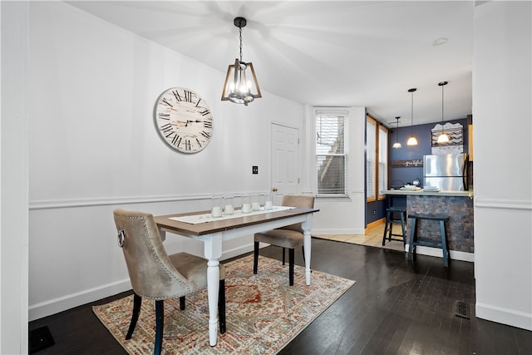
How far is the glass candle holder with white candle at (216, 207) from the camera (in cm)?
219.9
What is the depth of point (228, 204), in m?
2.30
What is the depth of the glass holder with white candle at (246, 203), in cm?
245.9
